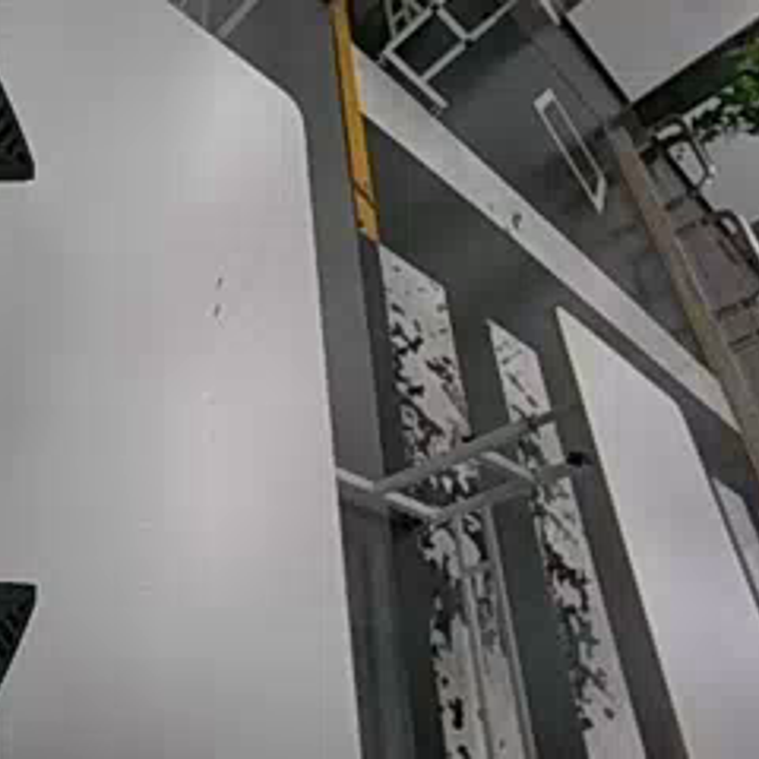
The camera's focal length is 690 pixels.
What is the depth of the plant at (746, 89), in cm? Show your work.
Physical size ≈ 86.0 cm
Endpoints: (746, 45), (746, 131)
Size in pixels = 131 - 45 = 86 px
Depth = focal length × physical size / size in pixels = 690 × 86.0 / 86 = 690.0 cm
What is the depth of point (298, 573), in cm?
55.8
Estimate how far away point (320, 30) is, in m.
3.24
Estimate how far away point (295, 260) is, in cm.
75.7
